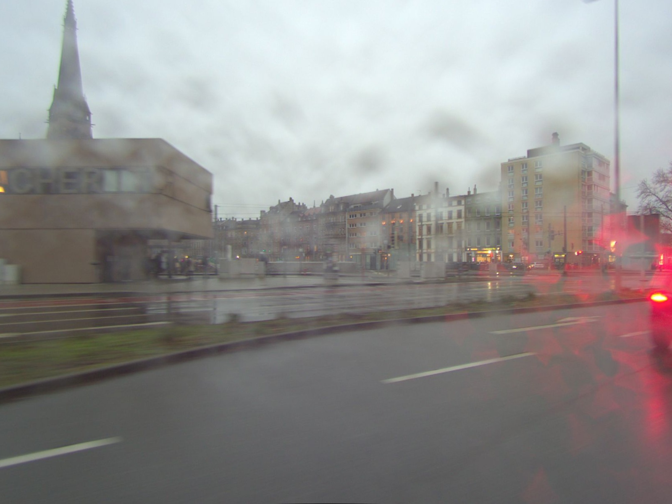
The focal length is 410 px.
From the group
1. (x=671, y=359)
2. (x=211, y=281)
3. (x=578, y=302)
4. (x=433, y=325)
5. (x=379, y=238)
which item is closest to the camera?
(x=671, y=359)

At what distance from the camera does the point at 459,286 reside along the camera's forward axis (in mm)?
28016

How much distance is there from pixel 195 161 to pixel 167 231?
5155 millimetres

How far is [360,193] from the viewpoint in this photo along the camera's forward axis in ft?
135

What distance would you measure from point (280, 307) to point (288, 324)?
4.39ft

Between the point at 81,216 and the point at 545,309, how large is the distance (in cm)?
2230

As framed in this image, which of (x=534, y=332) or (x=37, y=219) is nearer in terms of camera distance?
(x=534, y=332)

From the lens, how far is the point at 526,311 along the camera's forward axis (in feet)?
35.8

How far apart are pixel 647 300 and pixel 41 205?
85.6ft

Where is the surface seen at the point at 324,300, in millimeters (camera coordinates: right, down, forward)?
(-829, 3351, 29595)

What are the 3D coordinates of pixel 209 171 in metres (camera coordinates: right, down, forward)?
(-9.41, -5.71, 30.72)

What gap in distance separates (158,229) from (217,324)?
1794 centimetres

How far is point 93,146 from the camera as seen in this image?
22.0 metres

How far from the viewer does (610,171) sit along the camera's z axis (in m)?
16.7

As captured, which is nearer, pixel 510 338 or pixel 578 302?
pixel 510 338

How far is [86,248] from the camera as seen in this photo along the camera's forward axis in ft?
72.1

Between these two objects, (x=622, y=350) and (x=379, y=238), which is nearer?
(x=622, y=350)

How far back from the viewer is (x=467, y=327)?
8.40 meters

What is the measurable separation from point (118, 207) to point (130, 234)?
14.4 ft

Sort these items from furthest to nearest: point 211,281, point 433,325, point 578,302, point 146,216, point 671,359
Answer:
point 211,281
point 146,216
point 578,302
point 433,325
point 671,359

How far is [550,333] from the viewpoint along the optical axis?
7911 millimetres

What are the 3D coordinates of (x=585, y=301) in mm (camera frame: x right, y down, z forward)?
(7867, 1508, 13119)

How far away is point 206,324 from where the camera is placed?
8066 mm
